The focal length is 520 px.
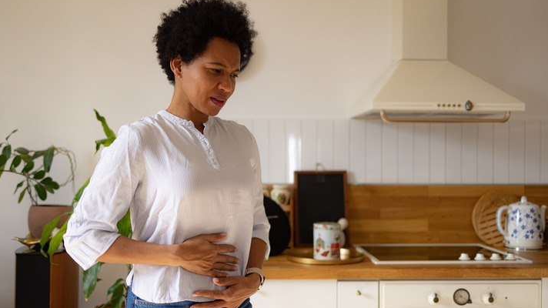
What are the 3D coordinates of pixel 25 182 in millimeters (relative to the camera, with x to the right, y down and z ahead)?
(-1139, 133, 2364)

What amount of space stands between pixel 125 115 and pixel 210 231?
155cm

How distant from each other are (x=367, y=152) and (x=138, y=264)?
1.65m

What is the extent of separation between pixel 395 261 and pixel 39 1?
1.96 meters

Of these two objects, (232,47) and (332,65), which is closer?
(232,47)

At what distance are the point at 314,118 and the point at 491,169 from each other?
897 mm

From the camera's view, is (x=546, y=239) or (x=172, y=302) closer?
(x=172, y=302)

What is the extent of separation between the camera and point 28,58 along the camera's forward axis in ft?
7.85

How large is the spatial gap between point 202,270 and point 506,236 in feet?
5.83

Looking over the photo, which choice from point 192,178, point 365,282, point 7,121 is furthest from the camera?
point 7,121

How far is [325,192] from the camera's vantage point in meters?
2.41

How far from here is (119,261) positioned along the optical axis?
0.95 metres

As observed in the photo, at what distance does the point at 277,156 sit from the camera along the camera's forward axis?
2.45m

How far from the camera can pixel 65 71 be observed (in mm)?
2401

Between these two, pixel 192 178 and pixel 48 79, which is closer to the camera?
pixel 192 178

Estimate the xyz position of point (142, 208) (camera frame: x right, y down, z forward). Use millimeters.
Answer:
(-257, 106, 1004)

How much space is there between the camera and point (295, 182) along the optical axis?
7.92 feet

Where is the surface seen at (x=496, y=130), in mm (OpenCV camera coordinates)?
(1083, -114, 2515)

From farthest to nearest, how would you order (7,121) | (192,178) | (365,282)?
(7,121)
(365,282)
(192,178)

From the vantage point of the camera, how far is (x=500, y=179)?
2.50 metres

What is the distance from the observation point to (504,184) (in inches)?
98.5

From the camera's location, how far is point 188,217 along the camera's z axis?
0.98 metres

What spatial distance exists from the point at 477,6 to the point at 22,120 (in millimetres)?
2227
